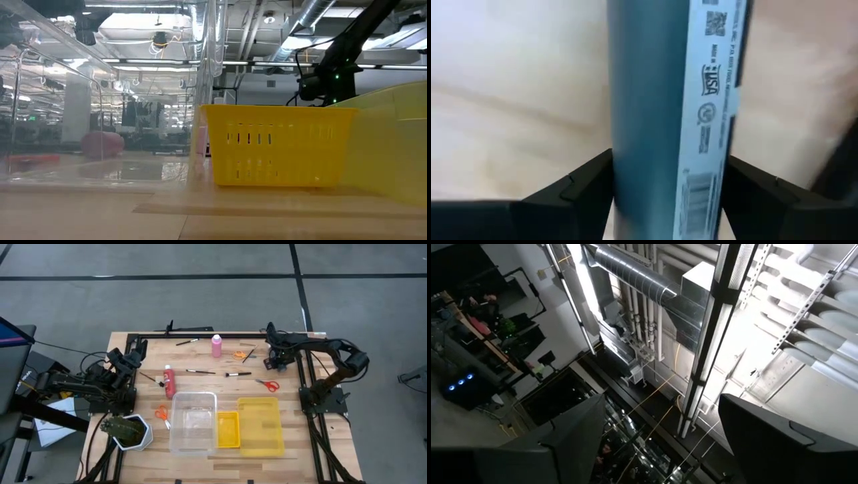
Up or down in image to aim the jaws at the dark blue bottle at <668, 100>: Up
